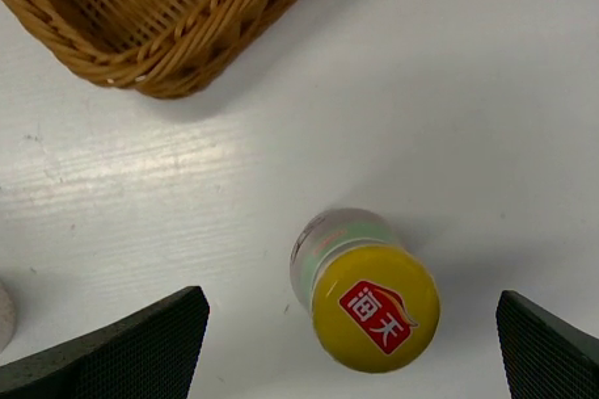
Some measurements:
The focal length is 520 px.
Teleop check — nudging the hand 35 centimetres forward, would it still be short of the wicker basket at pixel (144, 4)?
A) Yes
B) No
B) No

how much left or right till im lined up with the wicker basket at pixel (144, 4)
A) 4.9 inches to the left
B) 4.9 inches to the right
A) 4.9 inches to the left

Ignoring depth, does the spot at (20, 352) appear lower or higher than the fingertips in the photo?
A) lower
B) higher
A) lower

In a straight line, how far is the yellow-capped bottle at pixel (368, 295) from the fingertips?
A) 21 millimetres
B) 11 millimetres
A) 21 millimetres

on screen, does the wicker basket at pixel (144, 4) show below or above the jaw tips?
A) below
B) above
B) above

